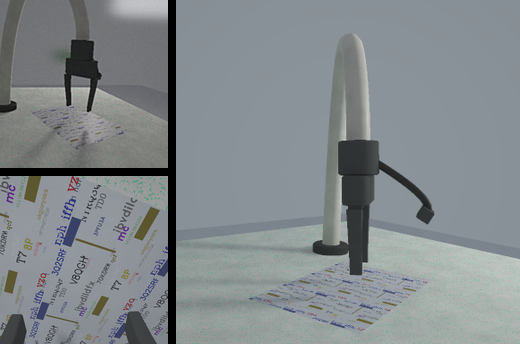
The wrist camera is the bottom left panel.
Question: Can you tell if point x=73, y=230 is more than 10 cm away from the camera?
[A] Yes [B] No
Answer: A

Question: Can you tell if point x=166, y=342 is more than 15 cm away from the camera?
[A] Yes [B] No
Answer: A

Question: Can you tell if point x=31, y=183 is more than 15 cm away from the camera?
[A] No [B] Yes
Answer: A

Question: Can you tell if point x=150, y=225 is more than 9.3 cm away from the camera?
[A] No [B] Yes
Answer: B

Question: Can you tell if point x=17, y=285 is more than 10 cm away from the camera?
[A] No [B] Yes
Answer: B

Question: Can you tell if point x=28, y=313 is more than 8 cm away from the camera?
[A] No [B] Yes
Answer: B

